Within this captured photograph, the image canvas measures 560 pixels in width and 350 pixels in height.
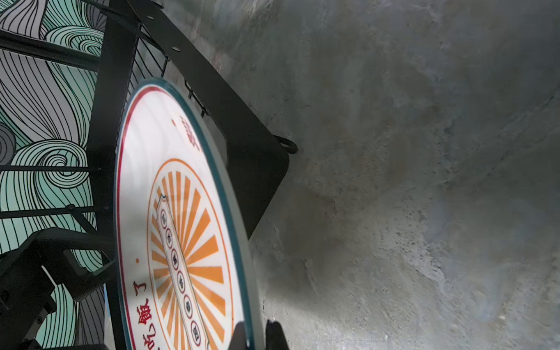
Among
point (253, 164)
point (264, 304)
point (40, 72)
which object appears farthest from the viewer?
point (40, 72)

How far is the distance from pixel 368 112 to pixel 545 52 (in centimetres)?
7.7

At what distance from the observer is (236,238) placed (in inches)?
3.25

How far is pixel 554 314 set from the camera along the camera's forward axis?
0.395 feet

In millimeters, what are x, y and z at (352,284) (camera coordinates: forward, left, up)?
(179, -45, -65)

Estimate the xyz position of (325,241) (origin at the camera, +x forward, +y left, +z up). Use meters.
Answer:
(0.194, -0.030, -0.043)

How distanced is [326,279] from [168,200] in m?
0.117

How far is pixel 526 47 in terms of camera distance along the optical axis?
131 mm

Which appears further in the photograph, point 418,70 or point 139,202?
point 139,202

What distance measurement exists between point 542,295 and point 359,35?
15.4 centimetres

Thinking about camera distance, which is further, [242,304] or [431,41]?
[431,41]

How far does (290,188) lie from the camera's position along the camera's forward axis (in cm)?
21.7

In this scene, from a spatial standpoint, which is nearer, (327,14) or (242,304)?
(242,304)

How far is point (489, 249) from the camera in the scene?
0.445 feet

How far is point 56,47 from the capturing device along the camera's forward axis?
0.634 m

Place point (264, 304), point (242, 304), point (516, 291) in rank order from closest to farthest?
point (242, 304) → point (516, 291) → point (264, 304)

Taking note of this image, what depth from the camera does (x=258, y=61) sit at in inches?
9.97

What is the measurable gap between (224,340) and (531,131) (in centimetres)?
16.4

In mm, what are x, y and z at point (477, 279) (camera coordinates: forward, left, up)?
(138, -91, -46)

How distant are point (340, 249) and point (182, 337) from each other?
11.5 cm

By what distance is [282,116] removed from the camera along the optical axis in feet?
0.746

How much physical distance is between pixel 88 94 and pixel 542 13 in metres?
0.837

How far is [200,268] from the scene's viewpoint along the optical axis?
155mm
